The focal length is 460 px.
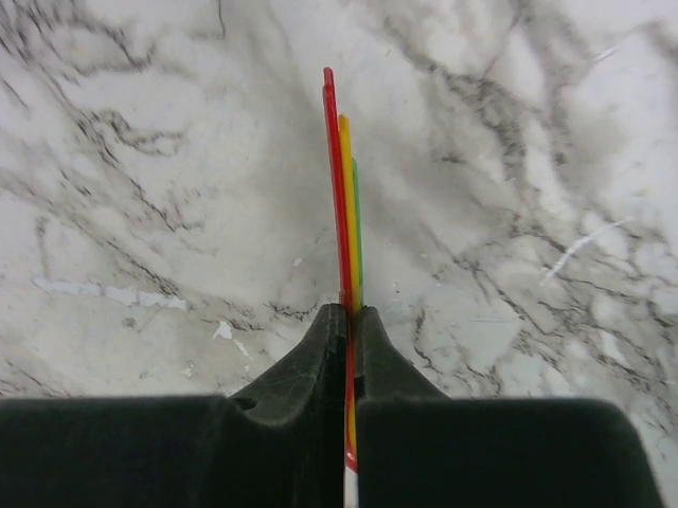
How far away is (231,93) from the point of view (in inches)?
6.01

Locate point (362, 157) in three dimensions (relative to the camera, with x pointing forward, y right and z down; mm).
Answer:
(157, 8, -33)

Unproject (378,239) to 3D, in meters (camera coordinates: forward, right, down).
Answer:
(0.167, 0.015, -0.005)

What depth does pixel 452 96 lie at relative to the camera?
0.480ft

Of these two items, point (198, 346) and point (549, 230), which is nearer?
point (549, 230)

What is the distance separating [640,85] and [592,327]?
0.089 metres

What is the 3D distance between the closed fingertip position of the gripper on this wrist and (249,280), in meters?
0.050

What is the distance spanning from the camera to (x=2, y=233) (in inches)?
7.09

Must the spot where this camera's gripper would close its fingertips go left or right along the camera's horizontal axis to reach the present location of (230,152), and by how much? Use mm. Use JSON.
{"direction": "left", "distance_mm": 42}

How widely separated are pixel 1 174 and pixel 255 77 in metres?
0.100

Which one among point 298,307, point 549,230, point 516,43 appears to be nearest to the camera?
point 516,43

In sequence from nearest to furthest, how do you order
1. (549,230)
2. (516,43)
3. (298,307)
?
(516,43) < (549,230) < (298,307)

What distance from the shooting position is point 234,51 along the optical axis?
14.8 centimetres

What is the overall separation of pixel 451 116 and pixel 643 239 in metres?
0.084

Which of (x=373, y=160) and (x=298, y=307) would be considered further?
(x=298, y=307)

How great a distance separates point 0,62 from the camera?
0.511ft

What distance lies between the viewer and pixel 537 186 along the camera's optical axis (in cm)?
15.5

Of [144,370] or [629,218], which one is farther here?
[144,370]

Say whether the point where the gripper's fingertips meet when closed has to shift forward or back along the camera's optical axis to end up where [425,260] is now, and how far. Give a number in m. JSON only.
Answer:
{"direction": "forward", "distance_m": 0.020}

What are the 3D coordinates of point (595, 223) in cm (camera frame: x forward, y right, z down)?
(15.7, 9.2, -1.1)

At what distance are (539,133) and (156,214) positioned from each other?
0.137m

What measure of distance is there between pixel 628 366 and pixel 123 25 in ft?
0.727

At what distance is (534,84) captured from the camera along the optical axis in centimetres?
14.2

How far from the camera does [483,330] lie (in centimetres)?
17.8

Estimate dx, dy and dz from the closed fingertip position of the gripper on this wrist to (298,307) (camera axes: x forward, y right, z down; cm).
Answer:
(3.2, -2.1, 0.1)

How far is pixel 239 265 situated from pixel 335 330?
7.2 cm

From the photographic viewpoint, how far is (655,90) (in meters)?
0.139
